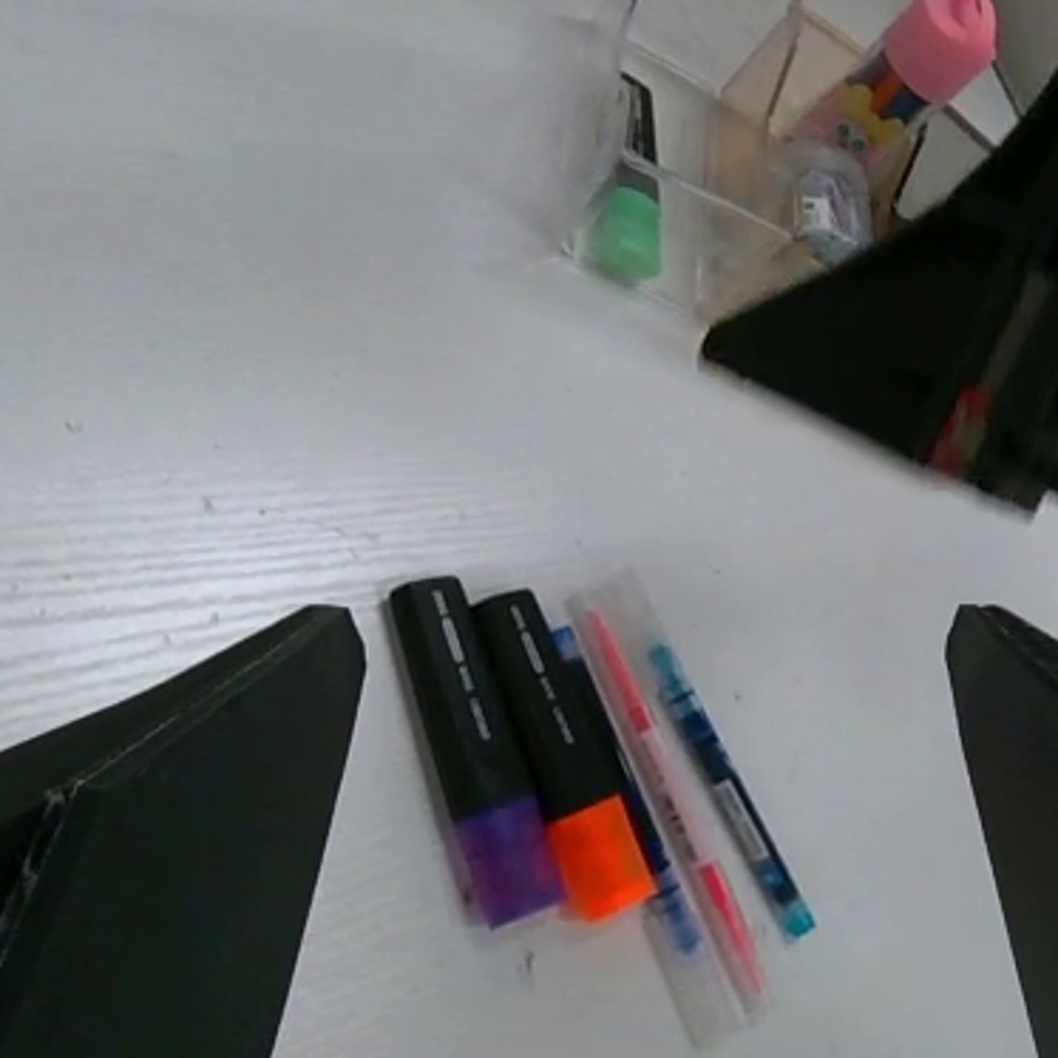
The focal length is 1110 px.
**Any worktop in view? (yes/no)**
yes

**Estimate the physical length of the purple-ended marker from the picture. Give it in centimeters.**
10.1 centimetres

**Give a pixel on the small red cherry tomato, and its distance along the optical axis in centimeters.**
I can't answer that: there isn't a small red cherry tomato in the photo.

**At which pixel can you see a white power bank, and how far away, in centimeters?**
This photo doesn't show any white power bank.

